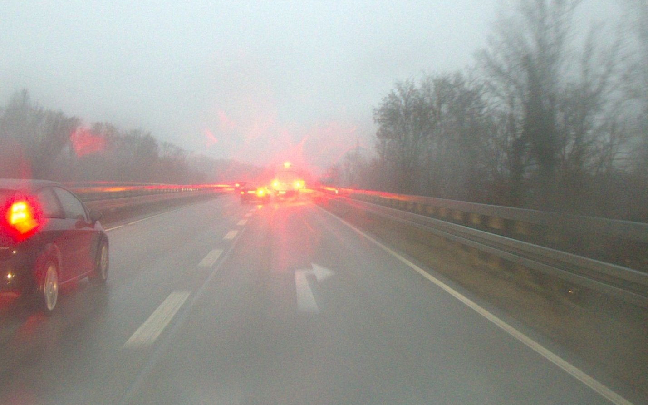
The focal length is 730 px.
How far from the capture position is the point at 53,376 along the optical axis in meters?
5.75

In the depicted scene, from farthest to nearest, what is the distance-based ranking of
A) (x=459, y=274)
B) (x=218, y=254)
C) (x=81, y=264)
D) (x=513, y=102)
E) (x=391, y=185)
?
(x=391, y=185) > (x=513, y=102) > (x=218, y=254) > (x=459, y=274) > (x=81, y=264)

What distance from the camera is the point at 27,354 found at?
6.30 meters

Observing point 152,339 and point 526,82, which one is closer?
point 152,339

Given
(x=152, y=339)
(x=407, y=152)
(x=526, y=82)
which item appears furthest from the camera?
(x=407, y=152)

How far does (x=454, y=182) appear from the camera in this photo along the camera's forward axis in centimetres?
3584

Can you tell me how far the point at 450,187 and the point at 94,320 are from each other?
26909 millimetres

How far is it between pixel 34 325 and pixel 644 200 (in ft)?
45.1

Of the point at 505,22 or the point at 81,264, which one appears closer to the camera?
the point at 81,264

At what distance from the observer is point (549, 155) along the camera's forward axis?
20226 mm

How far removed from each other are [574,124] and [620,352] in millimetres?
18258

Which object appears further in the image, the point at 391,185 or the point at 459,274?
the point at 391,185

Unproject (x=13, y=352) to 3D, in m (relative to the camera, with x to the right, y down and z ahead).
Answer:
(-2.76, 1.26, 6.45)

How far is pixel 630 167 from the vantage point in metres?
17.1

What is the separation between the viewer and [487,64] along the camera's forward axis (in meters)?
22.6

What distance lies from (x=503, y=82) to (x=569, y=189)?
401 cm

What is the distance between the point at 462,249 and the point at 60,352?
1029 centimetres

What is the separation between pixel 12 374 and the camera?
18.9 ft

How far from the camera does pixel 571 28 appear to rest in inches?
794

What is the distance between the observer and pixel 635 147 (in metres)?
17.0

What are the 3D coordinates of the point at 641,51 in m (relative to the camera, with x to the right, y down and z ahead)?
(7.36, -3.33, 17.17)

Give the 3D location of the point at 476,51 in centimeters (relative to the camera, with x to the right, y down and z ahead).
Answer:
(475, -447, 2286)

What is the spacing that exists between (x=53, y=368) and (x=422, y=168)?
3699 cm
